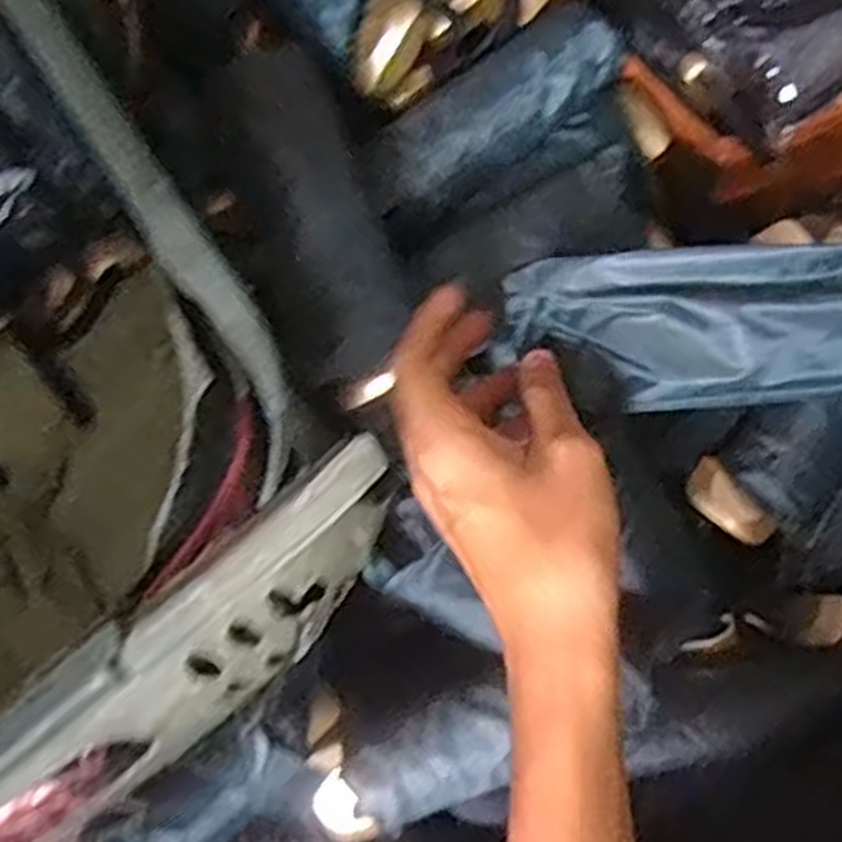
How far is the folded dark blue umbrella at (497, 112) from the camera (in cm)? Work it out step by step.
Endpoints: (379, 198), (614, 28)
Physical size ≈ 14.1 cm
Size in the image = √((614 − 379)² + (198 − 28)²) = 290 px
Focal length ≈ 980 px
Depth = focal length × physical size ÷ size in the image = 980 × 14.1 ÷ 290 = 47.6 cm
